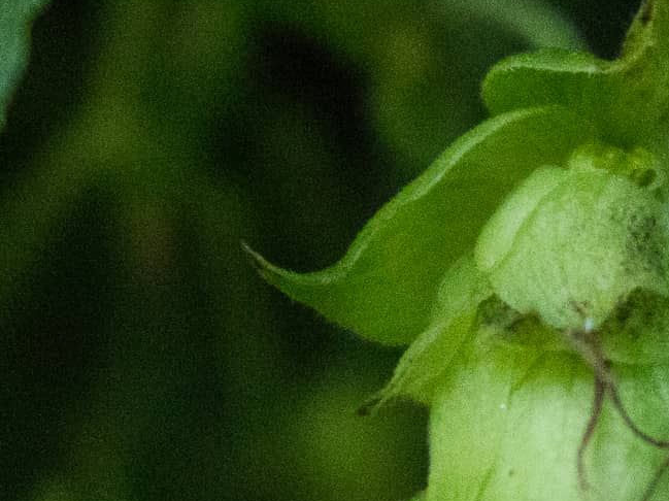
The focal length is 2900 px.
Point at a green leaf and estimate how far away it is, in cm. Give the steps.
Position in the image: (428, 227)
Edge pixels: (324, 316), (564, 111)
Span in pixels = sqrt((564 - 324)^2 + (316 - 111)^2) = 316 px
True span: about 1.3 cm
Distance = focal length * true span / span in pixels = 2900 * 1.3 / 316 = 11.9 cm
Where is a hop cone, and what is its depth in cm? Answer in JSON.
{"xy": [607, 408], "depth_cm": 11.6}
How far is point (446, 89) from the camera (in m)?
0.159
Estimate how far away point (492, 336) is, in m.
0.118
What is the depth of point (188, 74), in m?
0.181
